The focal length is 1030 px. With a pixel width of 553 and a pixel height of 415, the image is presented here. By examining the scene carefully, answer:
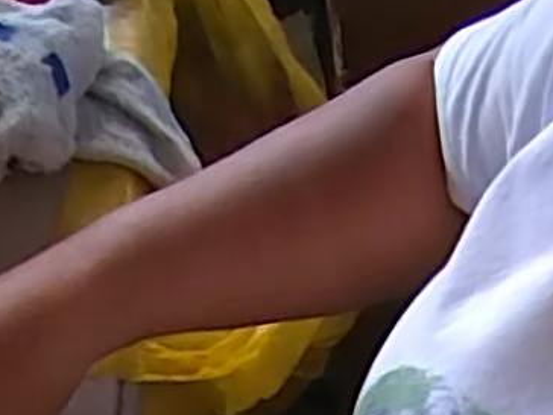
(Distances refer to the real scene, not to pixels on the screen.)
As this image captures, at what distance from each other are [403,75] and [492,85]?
0.071 m

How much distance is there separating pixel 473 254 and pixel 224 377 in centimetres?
19.0

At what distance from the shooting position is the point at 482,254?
0.301 meters

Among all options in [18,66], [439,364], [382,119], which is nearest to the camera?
[439,364]

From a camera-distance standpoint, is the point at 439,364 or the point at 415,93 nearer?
the point at 439,364

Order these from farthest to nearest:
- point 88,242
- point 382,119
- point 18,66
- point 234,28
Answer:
point 234,28
point 18,66
point 382,119
point 88,242

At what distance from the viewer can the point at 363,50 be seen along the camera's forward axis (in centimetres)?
106.2

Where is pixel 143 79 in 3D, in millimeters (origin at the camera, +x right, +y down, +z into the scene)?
(-67, -64, 516)

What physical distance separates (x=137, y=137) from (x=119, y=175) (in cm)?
2.1

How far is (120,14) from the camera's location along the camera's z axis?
542mm

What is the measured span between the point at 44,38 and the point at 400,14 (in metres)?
0.639

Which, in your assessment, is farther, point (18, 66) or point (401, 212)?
point (18, 66)

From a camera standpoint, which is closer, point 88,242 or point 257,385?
point 88,242

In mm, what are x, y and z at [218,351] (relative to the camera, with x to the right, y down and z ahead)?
(-26, 65, 460)

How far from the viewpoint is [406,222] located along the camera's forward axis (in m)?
0.407

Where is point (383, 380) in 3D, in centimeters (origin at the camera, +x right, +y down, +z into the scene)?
(3.3, 5.4, 31.6)

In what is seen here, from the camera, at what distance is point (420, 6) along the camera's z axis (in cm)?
107.9

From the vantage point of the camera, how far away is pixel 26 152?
18.08 inches

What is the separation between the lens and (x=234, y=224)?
15.04 inches

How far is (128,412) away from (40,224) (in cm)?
10.7

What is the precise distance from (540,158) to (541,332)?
57mm

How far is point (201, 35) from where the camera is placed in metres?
0.633

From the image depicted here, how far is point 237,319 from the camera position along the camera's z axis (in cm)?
40.4
